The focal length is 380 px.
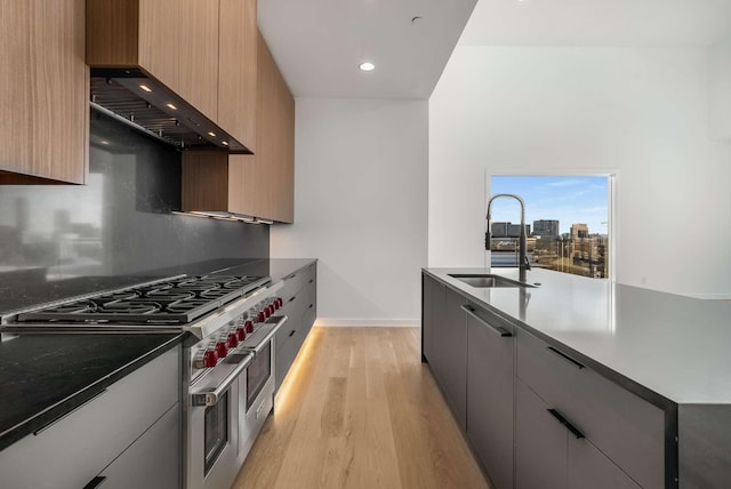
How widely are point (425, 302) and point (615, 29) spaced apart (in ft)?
16.0

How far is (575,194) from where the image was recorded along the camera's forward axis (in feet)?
19.7

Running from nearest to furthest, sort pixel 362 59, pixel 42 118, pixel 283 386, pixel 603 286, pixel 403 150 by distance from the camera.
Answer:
pixel 42 118, pixel 603 286, pixel 283 386, pixel 362 59, pixel 403 150

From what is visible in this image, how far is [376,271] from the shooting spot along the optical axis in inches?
182

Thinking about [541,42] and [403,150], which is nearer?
[403,150]

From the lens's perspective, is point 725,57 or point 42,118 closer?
point 42,118

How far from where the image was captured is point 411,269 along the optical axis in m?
4.61

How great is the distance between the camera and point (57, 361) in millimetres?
811

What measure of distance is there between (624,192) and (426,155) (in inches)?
141

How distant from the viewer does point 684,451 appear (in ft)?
2.07

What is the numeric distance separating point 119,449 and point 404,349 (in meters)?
3.11

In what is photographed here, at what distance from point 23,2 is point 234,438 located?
5.05 feet

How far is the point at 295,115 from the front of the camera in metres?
4.57

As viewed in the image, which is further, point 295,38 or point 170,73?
point 295,38

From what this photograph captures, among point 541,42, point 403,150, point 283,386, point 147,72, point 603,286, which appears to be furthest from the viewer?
point 541,42

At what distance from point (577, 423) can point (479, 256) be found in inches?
196

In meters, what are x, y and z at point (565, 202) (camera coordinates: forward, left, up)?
(6.04, -3.18, 0.66)

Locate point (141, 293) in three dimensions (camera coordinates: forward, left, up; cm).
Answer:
(162, 95, -21)

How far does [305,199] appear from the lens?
181 inches

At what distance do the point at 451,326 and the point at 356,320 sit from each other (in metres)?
2.48

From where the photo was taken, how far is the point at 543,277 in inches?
97.5

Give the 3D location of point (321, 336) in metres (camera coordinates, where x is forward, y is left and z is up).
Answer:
(4.18, 0.48, -1.01)

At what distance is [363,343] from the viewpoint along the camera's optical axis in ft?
12.9
